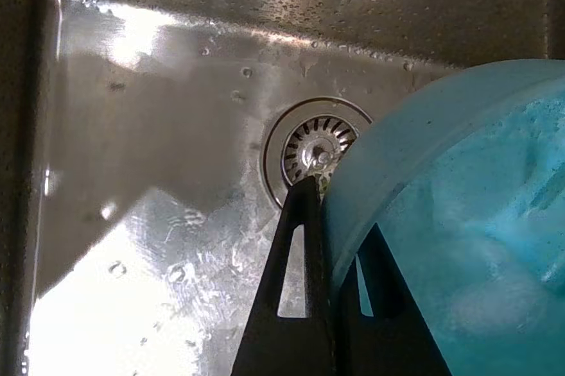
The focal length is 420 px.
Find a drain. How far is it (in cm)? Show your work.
Location: (315, 132)
Endpoints: (273, 197), (338, 99)
Size in the image = sqrt((338 - 273)^2 + (197 - 99)^2) = 118 px
Real size ≈ 10.6 cm
Distance = focal length * real size / size in the image = 420 * 10.6 / 118 = 37.7 cm
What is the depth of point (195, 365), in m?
0.350
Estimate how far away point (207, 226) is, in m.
0.348
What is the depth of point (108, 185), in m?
0.326
